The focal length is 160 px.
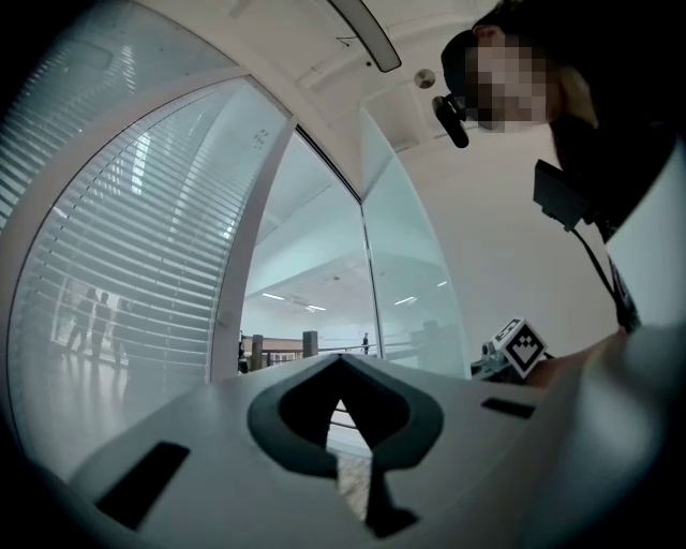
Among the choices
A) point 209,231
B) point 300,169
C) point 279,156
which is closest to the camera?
point 209,231

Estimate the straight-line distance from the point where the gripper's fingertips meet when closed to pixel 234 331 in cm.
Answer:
31.5

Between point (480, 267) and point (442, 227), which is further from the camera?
point (442, 227)

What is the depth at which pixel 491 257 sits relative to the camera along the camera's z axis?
95.3 cm

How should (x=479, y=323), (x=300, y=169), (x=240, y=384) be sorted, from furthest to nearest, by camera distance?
(x=300, y=169)
(x=479, y=323)
(x=240, y=384)

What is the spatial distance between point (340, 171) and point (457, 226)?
1.085m

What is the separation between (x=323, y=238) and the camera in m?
2.391

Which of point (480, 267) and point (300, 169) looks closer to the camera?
point (480, 267)

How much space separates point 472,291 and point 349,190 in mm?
1273

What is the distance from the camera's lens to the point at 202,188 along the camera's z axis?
30.1 cm

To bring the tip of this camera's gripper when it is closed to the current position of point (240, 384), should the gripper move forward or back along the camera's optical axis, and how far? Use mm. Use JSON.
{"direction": "back", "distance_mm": 48}

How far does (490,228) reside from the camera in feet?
3.297

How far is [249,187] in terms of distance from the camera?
1.404ft

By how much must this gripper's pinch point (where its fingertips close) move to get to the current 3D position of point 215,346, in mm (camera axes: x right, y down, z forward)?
(-263, 90, 149)

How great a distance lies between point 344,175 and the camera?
48.72 inches

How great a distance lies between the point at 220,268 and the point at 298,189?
279.4 cm

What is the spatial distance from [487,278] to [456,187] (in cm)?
96.9

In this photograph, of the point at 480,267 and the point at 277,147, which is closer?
the point at 277,147

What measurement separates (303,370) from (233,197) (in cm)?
49.5

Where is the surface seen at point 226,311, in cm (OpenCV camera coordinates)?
(-24.8, 7.7, 29.6)

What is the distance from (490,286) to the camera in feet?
2.977

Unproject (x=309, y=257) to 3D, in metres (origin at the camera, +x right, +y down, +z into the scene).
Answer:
(-0.523, -0.270, 2.432)

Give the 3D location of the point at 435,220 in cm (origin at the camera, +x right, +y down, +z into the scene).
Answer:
(83.6, -50.1, 130.7)

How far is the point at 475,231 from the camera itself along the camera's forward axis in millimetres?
1075

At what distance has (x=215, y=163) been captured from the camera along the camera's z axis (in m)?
0.337

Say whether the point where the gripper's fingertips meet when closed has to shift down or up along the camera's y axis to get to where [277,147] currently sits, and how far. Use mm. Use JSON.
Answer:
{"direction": "up", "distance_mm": 624}

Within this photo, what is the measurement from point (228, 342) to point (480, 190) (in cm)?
197.4
